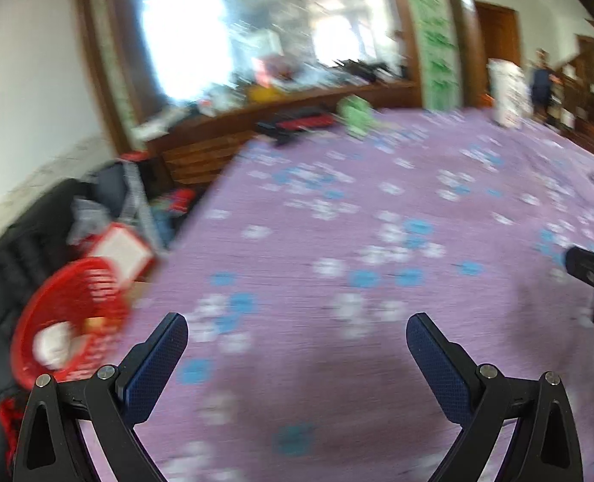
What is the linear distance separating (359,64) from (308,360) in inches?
39.88

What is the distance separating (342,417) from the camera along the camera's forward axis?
0.445 feet

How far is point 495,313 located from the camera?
0.160 m

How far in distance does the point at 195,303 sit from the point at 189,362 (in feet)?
0.224

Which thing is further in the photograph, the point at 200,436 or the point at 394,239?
the point at 394,239

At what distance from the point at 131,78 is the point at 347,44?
1.011 metres

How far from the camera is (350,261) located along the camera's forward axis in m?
0.248

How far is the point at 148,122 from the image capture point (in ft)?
3.338

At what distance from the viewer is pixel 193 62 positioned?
975 millimetres

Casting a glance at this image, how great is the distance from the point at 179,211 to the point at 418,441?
103.9 cm

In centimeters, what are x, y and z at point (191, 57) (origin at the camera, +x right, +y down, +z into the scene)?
(-50.5, -87.9, 95.8)

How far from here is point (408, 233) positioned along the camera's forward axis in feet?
0.857

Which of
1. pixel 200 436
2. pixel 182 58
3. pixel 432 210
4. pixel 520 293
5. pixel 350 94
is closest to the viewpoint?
pixel 200 436

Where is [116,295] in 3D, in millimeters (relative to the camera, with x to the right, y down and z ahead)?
(-188, 57, 223)

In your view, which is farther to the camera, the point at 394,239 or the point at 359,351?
the point at 394,239

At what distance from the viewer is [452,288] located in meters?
0.193

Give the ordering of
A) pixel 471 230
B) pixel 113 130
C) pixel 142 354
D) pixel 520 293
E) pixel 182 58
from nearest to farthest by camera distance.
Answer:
pixel 142 354
pixel 520 293
pixel 471 230
pixel 182 58
pixel 113 130

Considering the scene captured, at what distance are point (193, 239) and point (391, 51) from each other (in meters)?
1.031

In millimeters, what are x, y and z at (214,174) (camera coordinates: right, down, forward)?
(-364, -294, 1093)

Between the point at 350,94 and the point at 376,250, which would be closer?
the point at 376,250

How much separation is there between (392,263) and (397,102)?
81.2cm

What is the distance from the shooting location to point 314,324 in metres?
0.200

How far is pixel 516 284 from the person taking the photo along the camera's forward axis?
0.563 ft
